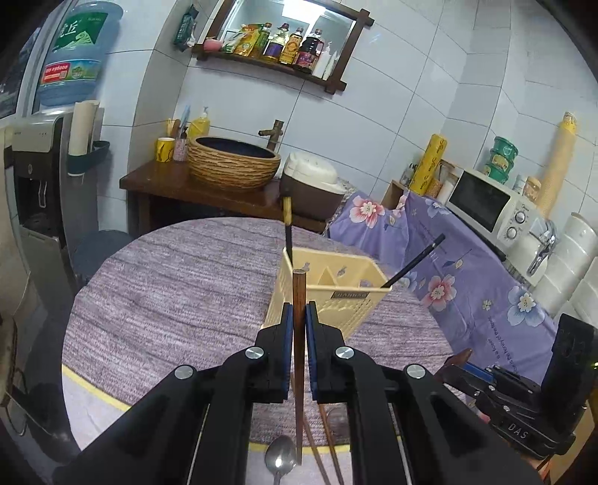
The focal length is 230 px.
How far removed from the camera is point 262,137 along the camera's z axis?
1.051m

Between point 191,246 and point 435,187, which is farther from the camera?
point 435,187

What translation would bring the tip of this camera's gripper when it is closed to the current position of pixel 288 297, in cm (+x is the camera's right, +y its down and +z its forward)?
(-1.2, 1.8, 12.3)

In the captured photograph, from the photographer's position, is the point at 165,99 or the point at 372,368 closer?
the point at 372,368

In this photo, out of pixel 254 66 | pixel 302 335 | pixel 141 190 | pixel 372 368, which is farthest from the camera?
pixel 254 66

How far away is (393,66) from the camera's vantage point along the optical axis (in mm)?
873

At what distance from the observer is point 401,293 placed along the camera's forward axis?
57.8 centimetres

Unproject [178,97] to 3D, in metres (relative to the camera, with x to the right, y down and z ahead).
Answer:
(-0.606, -0.766, 0.838)

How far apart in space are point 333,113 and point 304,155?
1.385 ft

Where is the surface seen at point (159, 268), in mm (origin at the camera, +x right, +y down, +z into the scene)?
(-261, 34, 371)

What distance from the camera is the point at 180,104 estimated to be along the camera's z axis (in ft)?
2.820

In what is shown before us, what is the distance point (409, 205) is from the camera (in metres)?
1.090

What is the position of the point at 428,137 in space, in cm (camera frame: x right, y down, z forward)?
(79.9, -70.5, 113.5)

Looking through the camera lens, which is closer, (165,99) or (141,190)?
(141,190)

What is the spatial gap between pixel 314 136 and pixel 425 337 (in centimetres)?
103.9

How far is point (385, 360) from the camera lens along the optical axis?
36.9 cm

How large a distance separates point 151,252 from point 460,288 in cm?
94.7

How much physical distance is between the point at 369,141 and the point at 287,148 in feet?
1.485

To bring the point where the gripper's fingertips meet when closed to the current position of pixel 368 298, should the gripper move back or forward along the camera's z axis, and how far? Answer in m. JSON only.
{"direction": "forward", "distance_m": 0.153}

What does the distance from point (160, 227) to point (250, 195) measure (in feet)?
1.390

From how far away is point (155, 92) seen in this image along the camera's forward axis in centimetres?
60.9

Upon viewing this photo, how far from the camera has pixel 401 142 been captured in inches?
45.11

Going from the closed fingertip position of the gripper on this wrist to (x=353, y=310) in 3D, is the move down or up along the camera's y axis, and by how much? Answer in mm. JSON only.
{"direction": "down", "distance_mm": 45}

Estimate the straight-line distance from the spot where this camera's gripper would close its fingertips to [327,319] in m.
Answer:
0.170

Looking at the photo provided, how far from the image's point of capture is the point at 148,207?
2.311 ft

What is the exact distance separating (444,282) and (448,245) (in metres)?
0.166

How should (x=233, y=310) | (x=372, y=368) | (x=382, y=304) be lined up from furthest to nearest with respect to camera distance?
1. (x=382, y=304)
2. (x=233, y=310)
3. (x=372, y=368)
